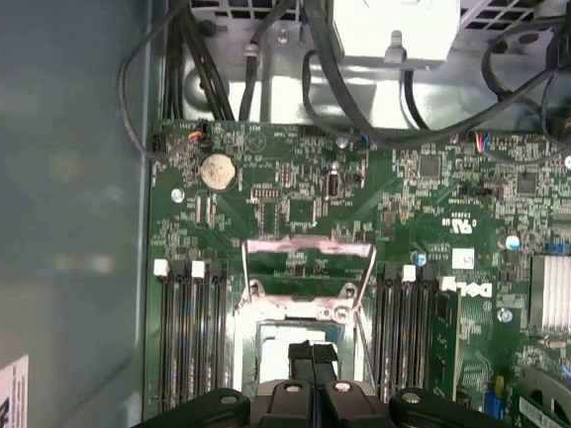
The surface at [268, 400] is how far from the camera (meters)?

0.112

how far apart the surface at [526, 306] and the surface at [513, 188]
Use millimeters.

71

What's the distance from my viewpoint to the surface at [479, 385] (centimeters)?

23.2

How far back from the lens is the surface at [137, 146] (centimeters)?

21.4

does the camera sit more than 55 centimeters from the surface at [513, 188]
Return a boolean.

false

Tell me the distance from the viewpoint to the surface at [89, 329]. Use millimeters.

171

